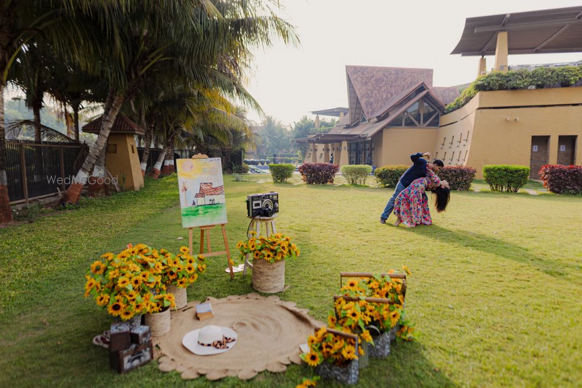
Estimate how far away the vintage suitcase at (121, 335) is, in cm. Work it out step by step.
Edges: (120, 322), (120, 351)
True size ~ 20.8 cm
Size in the image = 351 - 322 = 29 px
Focal length ~ 340 px
Depth = focal length * true size / size in the image = 340 * 20.8 / 29 = 243.9 cm
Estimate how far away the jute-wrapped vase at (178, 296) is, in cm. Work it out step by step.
Edges: (176, 286), (176, 310)
True size ~ 24.9 cm
Size in the image = 310 - 286 = 24 px
Depth = focal length * true size / size in the image = 340 * 24.9 / 24 = 352.8 cm
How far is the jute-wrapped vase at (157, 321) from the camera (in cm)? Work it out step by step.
Edges: (157, 312), (157, 337)
True size ~ 22.2 cm
Size in the image = 337 - 312 = 25 px
Depth = focal length * true size / size in the image = 340 * 22.2 / 25 = 301.9 cm
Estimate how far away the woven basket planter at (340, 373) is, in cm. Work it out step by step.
Edges: (315, 372), (359, 367)
True size ~ 30.6 cm
Size in the image = sqrt((359 - 315)**2 + (372 - 367)**2) = 44 px
Depth = focal length * true size / size in the image = 340 * 30.6 / 44 = 236.5 cm
